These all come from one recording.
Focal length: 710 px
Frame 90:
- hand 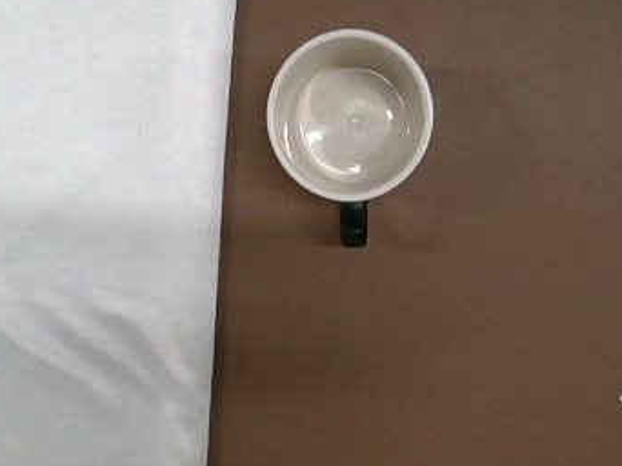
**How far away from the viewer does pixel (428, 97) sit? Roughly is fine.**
0.42 metres.

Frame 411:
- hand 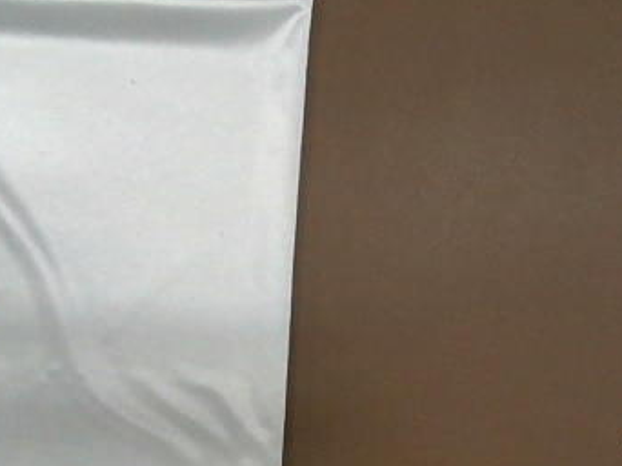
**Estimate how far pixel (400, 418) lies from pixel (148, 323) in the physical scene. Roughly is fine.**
0.24 metres.

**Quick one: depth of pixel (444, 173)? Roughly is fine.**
0.60 metres.

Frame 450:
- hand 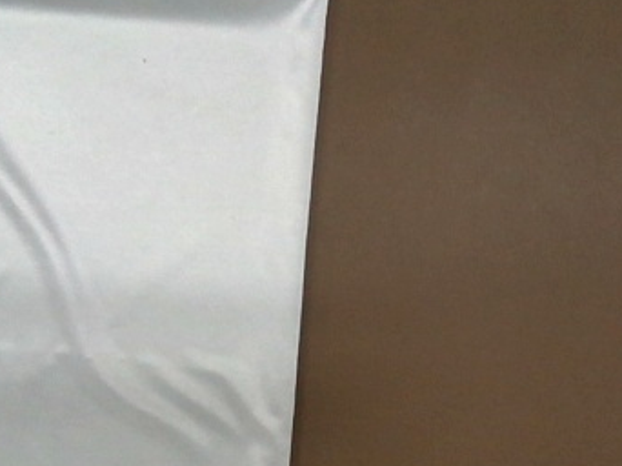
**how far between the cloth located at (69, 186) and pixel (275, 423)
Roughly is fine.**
0.27 metres.

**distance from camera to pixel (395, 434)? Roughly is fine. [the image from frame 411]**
0.60 metres.

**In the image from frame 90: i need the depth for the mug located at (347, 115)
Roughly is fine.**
0.49 metres.

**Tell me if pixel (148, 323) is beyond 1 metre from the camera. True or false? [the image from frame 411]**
False.

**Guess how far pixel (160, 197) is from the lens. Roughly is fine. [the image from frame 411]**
0.62 metres.

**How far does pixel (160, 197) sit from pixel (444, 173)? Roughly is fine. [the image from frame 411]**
0.24 metres.

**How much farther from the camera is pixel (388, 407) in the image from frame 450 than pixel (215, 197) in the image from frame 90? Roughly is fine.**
0.09 metres.

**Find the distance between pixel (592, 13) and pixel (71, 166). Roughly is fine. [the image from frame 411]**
0.46 metres.

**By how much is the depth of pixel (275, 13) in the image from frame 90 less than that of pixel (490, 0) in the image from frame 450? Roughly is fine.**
0.09 metres.

